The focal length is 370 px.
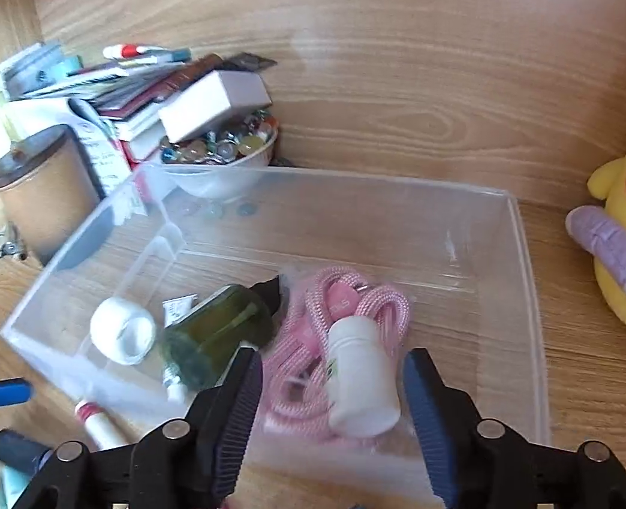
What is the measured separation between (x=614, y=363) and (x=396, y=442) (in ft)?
0.519

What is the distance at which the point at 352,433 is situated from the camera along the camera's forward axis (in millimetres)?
141

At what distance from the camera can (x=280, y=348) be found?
19.6 centimetres

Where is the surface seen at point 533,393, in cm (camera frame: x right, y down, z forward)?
(7.8, 4.9, 10.8)

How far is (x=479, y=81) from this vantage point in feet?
0.823

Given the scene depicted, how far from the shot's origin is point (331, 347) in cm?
16.3

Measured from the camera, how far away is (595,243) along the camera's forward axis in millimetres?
170

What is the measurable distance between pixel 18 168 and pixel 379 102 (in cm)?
30.4

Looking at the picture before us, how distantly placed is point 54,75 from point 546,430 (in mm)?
546

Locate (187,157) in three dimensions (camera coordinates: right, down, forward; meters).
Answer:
(-0.106, -0.082, 0.294)

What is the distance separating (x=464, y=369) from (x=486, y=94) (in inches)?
8.34

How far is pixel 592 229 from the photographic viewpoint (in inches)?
6.89

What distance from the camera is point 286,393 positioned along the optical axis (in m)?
0.171

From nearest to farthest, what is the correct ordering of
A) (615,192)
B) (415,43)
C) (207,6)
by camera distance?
1. (615,192)
2. (415,43)
3. (207,6)

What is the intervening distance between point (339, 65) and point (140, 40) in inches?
9.04

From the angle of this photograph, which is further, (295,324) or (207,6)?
(207,6)

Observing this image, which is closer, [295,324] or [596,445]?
[596,445]

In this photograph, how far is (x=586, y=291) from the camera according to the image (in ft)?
0.729

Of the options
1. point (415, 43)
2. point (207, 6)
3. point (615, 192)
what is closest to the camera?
point (615, 192)

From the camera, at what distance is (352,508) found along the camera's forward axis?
0.146 metres

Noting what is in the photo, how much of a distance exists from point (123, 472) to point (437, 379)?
8.5 centimetres

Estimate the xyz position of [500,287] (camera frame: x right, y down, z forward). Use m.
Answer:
(0.103, 0.018, 0.185)

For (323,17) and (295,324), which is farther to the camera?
(323,17)
